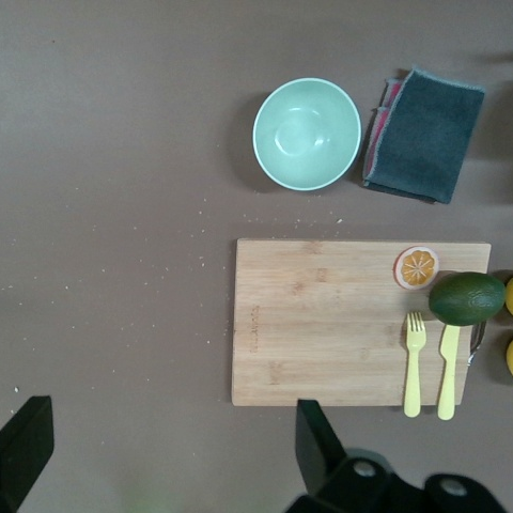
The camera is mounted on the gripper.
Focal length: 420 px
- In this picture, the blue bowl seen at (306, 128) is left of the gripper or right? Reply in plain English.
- For alignment with the blue bowl seen at (306, 128), the direction of travel is right.
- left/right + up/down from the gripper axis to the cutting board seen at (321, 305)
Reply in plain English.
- To center the cutting board seen at (321, 305) on the tool axis, the gripper moves 6.5 in to the right and 1.8 in down.
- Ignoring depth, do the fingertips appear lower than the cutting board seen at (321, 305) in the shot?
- Yes.
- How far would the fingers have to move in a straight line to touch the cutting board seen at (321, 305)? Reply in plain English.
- The cutting board seen at (321, 305) sits 16.2 in from the gripper's fingertips.
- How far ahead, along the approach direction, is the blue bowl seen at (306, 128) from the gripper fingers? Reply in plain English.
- The forward offset of the blue bowl seen at (306, 128) from the gripper's fingertips along the tool axis is 13.6 in.
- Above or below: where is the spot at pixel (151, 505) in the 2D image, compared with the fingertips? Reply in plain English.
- The spot at pixel (151, 505) appears below the fingertips in the 2D image.
